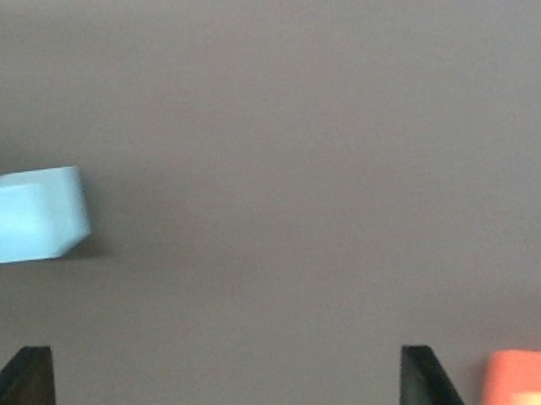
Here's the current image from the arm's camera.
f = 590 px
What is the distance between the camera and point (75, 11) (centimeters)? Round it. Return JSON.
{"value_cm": 46}
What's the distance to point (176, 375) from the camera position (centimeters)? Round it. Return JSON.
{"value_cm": 55}
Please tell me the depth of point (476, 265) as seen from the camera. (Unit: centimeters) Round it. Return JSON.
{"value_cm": 50}
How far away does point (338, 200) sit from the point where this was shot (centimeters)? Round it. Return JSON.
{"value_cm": 49}
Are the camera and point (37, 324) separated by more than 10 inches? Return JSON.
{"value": true}
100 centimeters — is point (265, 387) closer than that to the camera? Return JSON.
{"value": true}
